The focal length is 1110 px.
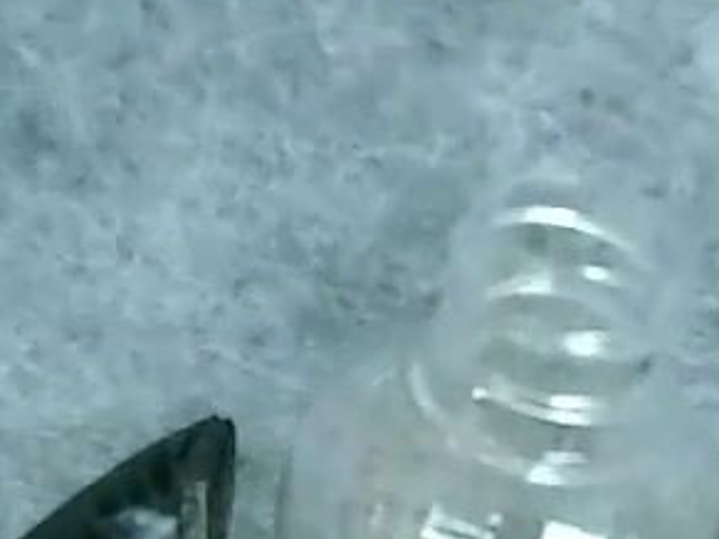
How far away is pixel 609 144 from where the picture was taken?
10.4 centimetres

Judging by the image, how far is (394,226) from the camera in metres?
0.11

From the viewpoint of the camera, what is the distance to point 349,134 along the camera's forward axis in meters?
0.11

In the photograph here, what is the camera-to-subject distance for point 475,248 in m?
0.11

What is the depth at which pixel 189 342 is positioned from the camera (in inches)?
4.73

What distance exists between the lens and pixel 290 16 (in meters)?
0.10

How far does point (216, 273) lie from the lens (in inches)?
4.54

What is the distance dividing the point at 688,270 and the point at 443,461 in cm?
3.1

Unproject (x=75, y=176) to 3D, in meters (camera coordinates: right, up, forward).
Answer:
(-0.029, 0.009, 0.112)

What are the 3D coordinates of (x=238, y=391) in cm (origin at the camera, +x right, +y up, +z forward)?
(-1.3, -1.3, 12.3)

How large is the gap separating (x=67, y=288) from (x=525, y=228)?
4.9cm

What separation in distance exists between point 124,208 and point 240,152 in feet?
0.05

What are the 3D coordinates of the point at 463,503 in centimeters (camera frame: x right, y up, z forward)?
(1.1, -2.4, 11.7)

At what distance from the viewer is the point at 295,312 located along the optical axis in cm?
11.7

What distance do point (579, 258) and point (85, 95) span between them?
5.1cm

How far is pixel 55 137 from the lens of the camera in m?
0.11

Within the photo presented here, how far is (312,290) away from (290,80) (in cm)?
2.3
